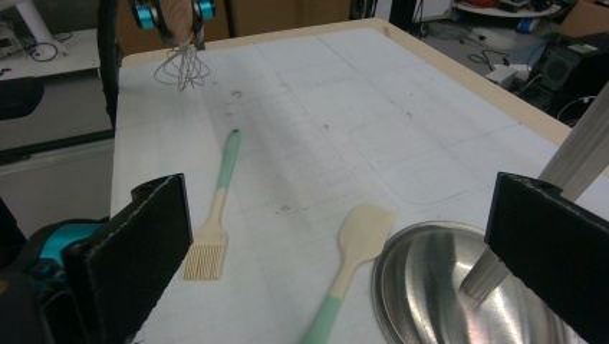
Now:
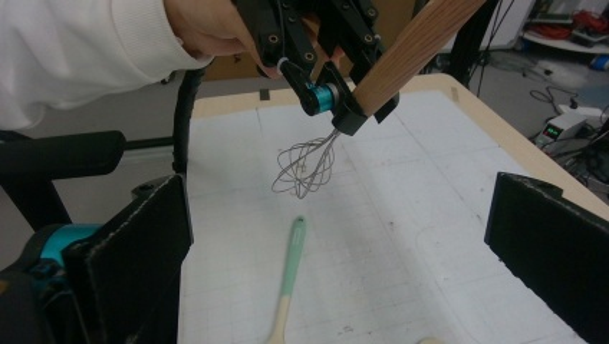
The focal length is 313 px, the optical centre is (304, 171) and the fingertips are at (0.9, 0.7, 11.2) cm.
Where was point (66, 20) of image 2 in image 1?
out of view
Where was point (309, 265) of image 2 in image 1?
[245, 165]
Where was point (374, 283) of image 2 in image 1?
[310, 171]
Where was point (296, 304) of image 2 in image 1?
[233, 196]
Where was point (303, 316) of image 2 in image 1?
[240, 203]
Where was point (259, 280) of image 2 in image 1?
[194, 182]
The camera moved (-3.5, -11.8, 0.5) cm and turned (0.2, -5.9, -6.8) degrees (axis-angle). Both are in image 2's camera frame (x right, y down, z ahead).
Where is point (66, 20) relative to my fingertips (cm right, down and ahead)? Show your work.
Same point in image 1: out of view, so can't triangulate
Estimated depth ≈ 24.4 cm
Right of the camera ≈ -18.8 cm
Down from the camera ≈ -11.9 cm
From the fingertips = (right, down, depth) − fingertips = (-18.8, -11.9, 24.4) − (0.9, 0.7, 11.2) = (-19.7, -12.6, 13.2) cm
If I closed now, would that point be between the fingertips? no
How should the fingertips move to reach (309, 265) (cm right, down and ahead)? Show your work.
Same point in image 1: (245, 165)
Lens distortion: small
Without the rotation = (245, 165) rotated by (-0.2, 5.9, 6.8) degrees = (279, 161)
Parallax in y = 161 − 265 = -104 px
Pixels from centre = 161 − 171 = -10 px
Depth = (focal length × move down − pixels from centre × move ahead) ÷ parallax = (313 × (-11.8) − (-10) × 0.5) ÷ (-104) = (-3693.4 − (-5)) ÷ (-104) = -3688.4 ÷ (-104) = 35.5 cm
Right of the camera ≈ 0.5 cm
Down from the camera ≈ 10.8 cm
From the fingertips = (right, down, depth) − fingertips = (0.5, 10.8, 35.5) − (0.9, 0.7, 11.2) = (-0.4, 10.1, 24.3) cm
If I closed now, would that point be between the fingertips? no
